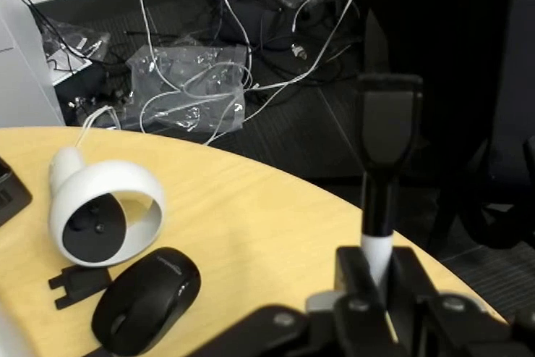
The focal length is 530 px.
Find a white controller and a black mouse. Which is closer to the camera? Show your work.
White controller: at (106, 214), depth ≈ 45.5 cm
Black mouse: at (145, 302), depth ≈ 41.2 cm
Comparison: 41.2 < 45.5
Answer: black mouse
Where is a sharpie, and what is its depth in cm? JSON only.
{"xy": [379, 203], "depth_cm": 16.3}
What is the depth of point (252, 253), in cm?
46.8
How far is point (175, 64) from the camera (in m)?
1.520
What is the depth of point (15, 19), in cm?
114.6
